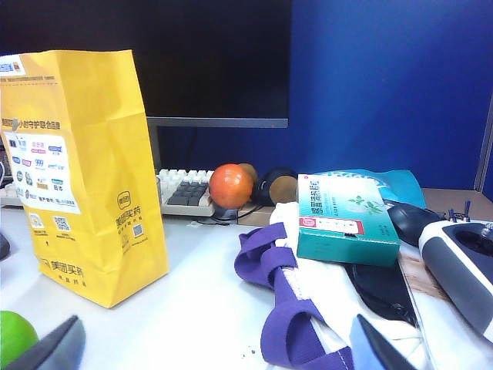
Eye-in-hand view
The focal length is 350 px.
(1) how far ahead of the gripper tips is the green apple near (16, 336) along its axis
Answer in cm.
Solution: about 11 cm
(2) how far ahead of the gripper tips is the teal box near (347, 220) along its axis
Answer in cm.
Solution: about 26 cm
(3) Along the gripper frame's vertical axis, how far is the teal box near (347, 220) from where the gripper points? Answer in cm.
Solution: down: 17 cm
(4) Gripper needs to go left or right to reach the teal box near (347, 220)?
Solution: right
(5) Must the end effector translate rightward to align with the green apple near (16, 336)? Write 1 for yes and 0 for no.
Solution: 0
